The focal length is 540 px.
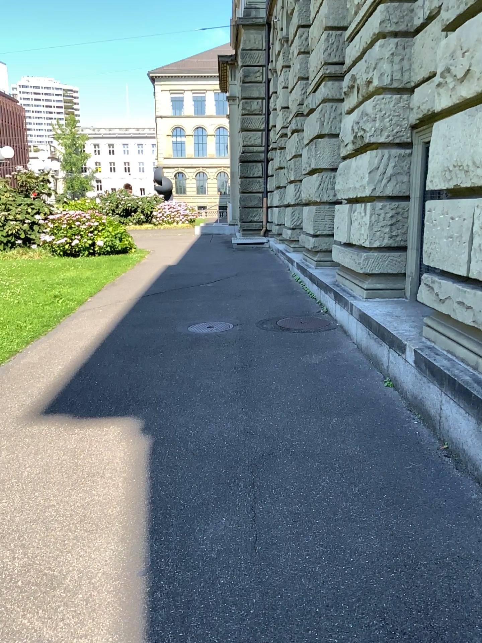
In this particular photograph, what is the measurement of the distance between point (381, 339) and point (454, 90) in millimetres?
2188

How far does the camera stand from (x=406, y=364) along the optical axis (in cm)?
392

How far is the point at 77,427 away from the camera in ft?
12.0

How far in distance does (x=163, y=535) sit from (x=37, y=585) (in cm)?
56

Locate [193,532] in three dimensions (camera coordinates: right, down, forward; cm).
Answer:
(-21, 100, 246)

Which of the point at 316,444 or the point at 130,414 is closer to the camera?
the point at 316,444

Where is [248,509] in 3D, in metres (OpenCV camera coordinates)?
(0.04, 0.95, 2.62)

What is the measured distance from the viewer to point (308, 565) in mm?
2193

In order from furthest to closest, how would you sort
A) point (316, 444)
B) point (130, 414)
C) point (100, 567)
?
1. point (130, 414)
2. point (316, 444)
3. point (100, 567)

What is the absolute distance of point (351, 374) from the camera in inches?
175

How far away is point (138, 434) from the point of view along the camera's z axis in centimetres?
351

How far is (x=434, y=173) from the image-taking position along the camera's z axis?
3.44 m

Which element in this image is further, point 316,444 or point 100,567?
point 316,444

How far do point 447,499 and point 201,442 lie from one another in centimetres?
147

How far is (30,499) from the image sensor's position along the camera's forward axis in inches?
109

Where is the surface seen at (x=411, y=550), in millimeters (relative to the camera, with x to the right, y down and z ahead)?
(723, 991, 2254)

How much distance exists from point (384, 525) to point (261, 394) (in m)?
1.79

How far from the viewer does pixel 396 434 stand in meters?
3.33

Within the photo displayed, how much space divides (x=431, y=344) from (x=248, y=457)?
1475mm

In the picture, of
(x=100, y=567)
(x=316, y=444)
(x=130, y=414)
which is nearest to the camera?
(x=100, y=567)

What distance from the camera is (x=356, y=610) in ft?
6.39

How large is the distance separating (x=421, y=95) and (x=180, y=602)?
442 cm
